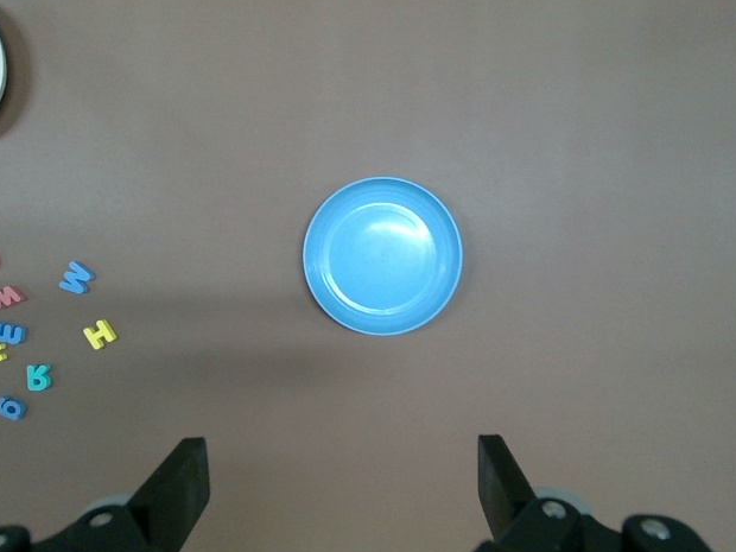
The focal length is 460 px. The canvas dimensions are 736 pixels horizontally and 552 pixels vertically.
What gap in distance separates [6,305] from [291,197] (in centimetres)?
40.0

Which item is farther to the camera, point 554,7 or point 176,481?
point 554,7

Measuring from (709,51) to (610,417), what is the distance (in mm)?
486

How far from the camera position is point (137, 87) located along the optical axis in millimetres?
581

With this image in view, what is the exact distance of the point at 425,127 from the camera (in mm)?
581

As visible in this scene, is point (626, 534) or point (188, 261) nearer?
point (626, 534)

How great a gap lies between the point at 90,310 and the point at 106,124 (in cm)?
24.2

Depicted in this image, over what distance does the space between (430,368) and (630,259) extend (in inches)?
11.73

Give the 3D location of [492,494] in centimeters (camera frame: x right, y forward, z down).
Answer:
(3.6, 13.1, 6.3)

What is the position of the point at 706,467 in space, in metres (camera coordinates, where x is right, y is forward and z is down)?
(0.460, 0.612, 0.260)

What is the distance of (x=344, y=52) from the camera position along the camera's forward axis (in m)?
0.575

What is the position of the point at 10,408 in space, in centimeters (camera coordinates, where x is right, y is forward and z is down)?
(-47.9, 61.7, 17.8)

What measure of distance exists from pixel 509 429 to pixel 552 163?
35.4 centimetres

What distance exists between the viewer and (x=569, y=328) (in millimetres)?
599

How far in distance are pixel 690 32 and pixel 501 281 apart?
39.1 cm

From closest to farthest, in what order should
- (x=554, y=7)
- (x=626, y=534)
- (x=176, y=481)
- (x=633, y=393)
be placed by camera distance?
(x=626, y=534)
(x=176, y=481)
(x=554, y=7)
(x=633, y=393)

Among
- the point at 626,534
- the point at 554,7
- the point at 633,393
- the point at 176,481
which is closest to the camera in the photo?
the point at 626,534

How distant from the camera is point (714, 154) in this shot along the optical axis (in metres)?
0.577

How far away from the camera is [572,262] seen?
23.29 inches

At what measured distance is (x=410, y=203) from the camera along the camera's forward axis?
0.581 meters

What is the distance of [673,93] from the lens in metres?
0.572

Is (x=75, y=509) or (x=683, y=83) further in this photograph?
(x=75, y=509)

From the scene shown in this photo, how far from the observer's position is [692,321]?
0.595 m
